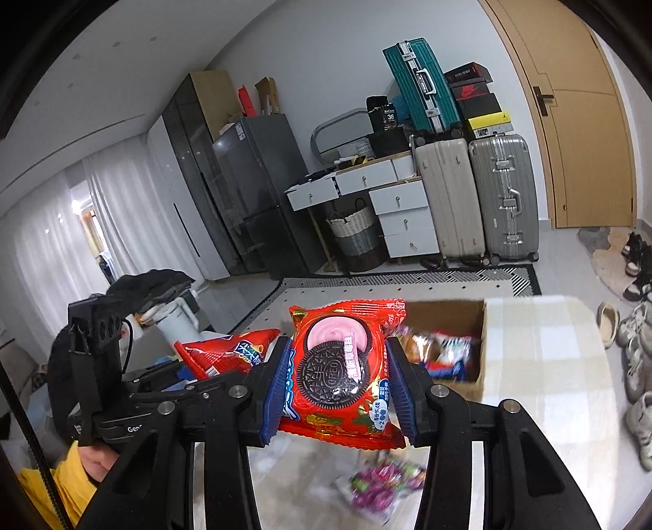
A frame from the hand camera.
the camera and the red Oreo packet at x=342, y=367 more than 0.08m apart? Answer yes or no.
Yes
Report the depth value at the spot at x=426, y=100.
1.29m
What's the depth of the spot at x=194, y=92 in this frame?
1.93m
